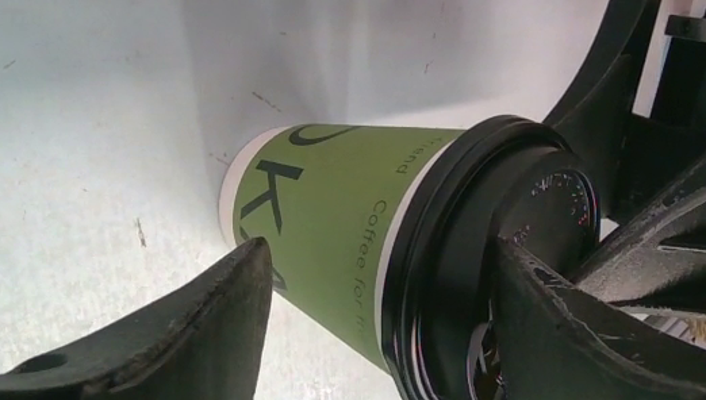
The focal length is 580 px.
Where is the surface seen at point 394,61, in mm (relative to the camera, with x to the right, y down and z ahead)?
(20, -65, 269)

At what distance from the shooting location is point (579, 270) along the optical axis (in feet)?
0.565

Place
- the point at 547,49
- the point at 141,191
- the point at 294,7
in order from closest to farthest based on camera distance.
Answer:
the point at 141,191
the point at 294,7
the point at 547,49

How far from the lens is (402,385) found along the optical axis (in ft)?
0.475

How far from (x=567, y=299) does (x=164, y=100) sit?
15.2cm

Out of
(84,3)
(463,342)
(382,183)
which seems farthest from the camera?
(84,3)

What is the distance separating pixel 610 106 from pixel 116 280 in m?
0.202

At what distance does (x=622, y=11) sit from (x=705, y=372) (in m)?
0.216

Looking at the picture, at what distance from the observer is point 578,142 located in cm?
23.3

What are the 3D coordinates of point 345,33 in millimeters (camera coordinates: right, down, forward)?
(-3, -71, 246)

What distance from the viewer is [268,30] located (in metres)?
0.221

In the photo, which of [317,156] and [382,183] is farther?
[317,156]

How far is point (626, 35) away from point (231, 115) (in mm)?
162

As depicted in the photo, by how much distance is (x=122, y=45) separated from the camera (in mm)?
186

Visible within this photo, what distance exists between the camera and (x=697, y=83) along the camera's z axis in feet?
0.754

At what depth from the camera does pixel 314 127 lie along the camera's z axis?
0.214 m

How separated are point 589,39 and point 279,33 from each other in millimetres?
261

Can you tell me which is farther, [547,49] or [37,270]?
[547,49]

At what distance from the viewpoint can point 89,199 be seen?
19.1 centimetres

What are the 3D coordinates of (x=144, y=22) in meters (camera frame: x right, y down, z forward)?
(-0.067, -0.058, 0.189)

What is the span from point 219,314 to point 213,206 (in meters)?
0.123

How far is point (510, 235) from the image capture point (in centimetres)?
14.3

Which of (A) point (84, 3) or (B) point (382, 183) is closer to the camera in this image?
(B) point (382, 183)
